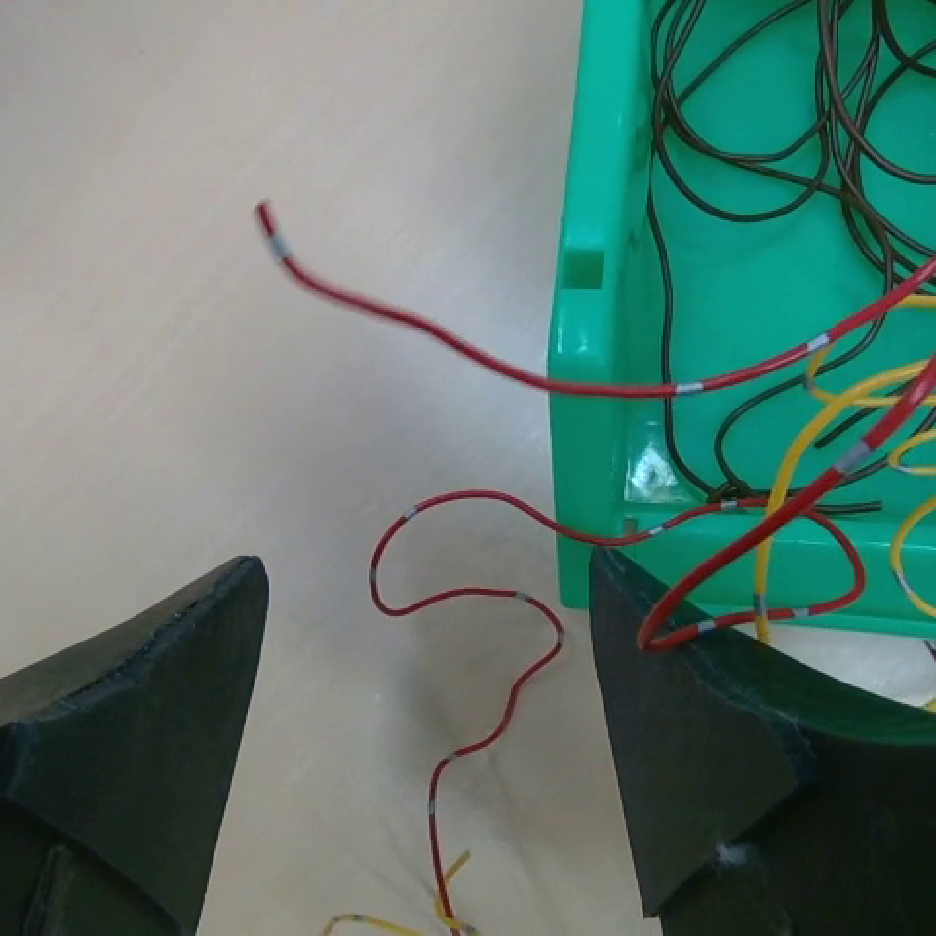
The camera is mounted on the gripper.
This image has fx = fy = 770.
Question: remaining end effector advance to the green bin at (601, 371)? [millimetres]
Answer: 15 millimetres

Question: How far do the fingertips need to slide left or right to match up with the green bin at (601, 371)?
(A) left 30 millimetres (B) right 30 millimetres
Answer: B

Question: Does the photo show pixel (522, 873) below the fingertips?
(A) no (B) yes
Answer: B

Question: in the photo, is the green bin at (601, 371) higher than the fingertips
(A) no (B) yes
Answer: B

